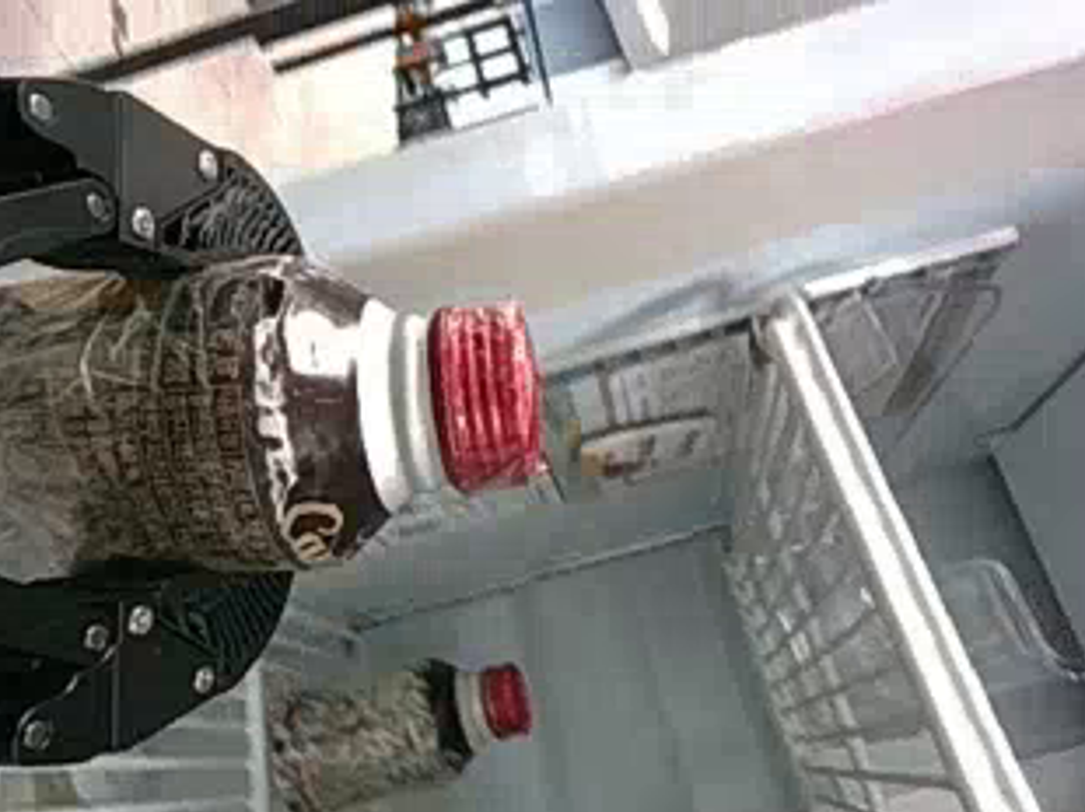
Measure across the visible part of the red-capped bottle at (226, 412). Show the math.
True size ~ 5.4 cm
Edges: (221, 269), (232, 570)
Size in pixels = sqrt((232 - 221)**2 + (570 - 269)**2) = 301 px
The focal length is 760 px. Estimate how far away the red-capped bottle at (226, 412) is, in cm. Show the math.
Distance = focal length * true size / size in pixels = 760 * 5.4 / 301 = 13.6 cm
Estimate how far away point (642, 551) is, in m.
0.54
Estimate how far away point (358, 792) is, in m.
0.38
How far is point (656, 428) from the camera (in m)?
0.35
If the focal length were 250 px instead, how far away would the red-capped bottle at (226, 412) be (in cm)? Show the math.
Distance = focal length * true size / size in pixels = 250 * 5.4 / 301 = 4.5 cm
